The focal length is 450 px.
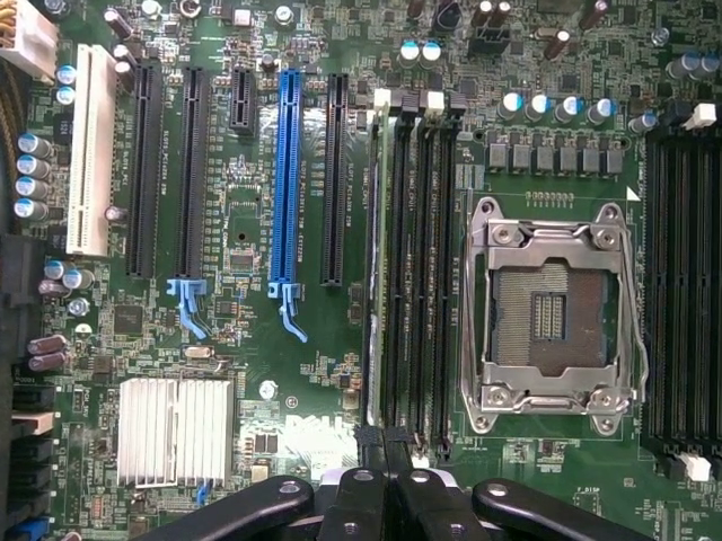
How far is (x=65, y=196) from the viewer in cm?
19.3

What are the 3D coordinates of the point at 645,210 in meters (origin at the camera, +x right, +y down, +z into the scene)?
(0.131, -0.030, 0.202)

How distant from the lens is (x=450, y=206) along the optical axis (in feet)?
0.644

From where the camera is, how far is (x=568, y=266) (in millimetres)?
195

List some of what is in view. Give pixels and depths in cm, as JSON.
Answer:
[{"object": "motherboard", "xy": [261, 339], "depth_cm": 19.4}, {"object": "empty processor socket", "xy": [553, 317], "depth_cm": 19.6}]

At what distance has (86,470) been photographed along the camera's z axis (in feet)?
0.624

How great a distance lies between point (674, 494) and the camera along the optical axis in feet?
0.650

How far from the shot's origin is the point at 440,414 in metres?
0.194

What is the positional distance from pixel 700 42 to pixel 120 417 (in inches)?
12.10

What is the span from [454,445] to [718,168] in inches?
6.88

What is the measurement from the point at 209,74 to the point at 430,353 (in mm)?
158

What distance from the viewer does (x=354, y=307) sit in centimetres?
19.6

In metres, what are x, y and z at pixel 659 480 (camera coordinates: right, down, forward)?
(0.135, 0.093, 0.198)

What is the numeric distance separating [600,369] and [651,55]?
0.481 feet

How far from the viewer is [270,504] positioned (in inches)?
3.37
